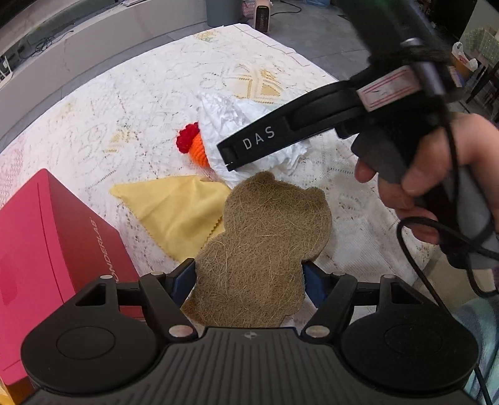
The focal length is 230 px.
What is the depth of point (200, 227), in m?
0.209
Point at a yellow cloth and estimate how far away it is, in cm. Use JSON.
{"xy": [181, 210], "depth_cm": 21.9}
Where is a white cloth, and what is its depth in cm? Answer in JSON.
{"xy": [111, 132], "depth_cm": 26.3}
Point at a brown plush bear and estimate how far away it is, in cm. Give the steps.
Pixel: (278, 224)
Opposite edges: (215, 238), (302, 273)
Span in pixels = sqrt((302 - 215)^2 + (273 - 238)^2) = 94 px
True span: about 5.4 cm
Distance from the camera = focal length * true span / span in pixels = 230 * 5.4 / 94 = 13.2 cm
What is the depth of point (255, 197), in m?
0.143
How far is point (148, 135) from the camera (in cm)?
26.1
